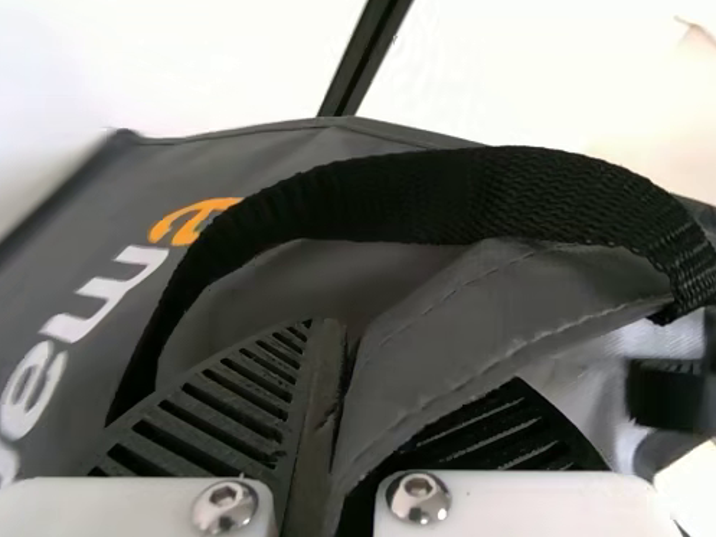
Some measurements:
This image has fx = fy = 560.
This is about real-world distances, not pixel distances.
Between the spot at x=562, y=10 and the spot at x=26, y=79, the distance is 18.9 inches.
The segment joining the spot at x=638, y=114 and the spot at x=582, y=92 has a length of 5.8 inches.
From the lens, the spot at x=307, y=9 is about 15.8 inches away.
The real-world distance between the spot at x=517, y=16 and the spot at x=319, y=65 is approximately 8.5 inches.
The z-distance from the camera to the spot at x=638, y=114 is 31.1 inches.
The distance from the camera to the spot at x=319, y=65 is 17.7 inches.
